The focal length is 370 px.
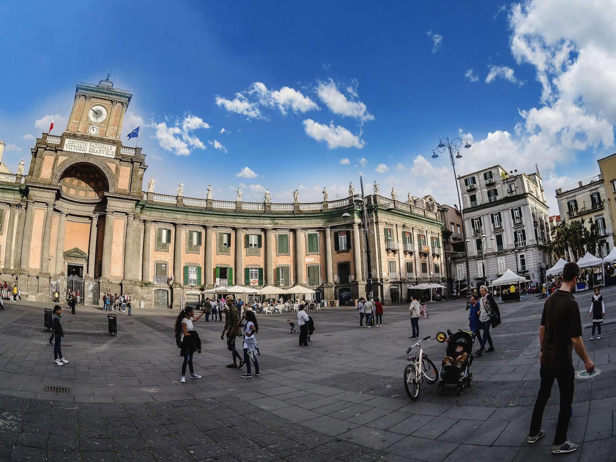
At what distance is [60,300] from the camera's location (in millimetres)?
30718

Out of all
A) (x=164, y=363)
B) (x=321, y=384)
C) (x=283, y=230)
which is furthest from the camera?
(x=283, y=230)

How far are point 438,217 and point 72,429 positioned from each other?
59810mm

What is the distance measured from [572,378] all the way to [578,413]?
1238 mm

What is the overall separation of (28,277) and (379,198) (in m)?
36.4

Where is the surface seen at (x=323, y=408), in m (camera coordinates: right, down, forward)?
(0.25, 3.07, 6.43)

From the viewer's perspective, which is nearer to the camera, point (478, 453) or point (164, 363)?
point (478, 453)

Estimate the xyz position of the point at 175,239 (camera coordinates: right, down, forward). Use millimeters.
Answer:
(-14376, 884, 39381)

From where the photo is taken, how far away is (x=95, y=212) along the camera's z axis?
36.5 metres

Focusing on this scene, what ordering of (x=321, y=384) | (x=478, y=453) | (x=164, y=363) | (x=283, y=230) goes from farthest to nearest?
(x=283, y=230) > (x=164, y=363) > (x=321, y=384) > (x=478, y=453)

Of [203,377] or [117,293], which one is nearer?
[203,377]

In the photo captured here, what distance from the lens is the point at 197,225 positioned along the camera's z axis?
40688mm

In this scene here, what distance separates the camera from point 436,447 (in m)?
4.66

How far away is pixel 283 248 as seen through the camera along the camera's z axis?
4368 centimetres

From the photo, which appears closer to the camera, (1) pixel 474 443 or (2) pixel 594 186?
(1) pixel 474 443

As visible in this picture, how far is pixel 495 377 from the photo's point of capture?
7545 millimetres

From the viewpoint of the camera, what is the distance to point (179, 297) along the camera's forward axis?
37441 millimetres

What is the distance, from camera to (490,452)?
436 centimetres

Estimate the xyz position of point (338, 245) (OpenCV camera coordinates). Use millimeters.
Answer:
(3501, 1767, 43984)

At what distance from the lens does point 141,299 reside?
34.8 meters

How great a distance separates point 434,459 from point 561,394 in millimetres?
1556

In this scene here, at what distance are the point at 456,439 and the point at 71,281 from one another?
117ft

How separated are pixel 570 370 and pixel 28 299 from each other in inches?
1447
